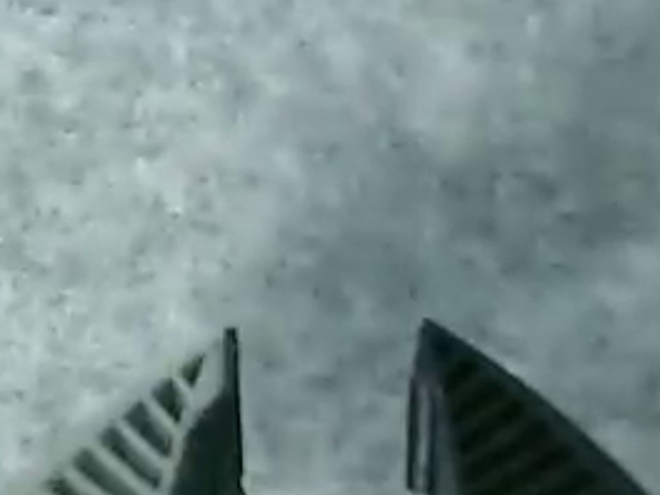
| the spot at pixel (623,448) depth (cm) | 12.8 |
| the spot at pixel (163,256) depth estimate (cm) | 13.1 |
| the spot at pixel (611,136) depth from viewpoint (cm) | 12.4 |
| sensor-to-spot at pixel (588,198) distance (cm) | 12.5 |
| the spot at pixel (178,146) depth from viewpoint (cm) | 12.9 |
| range to the spot at pixel (71,33) (cm) | 12.9 |
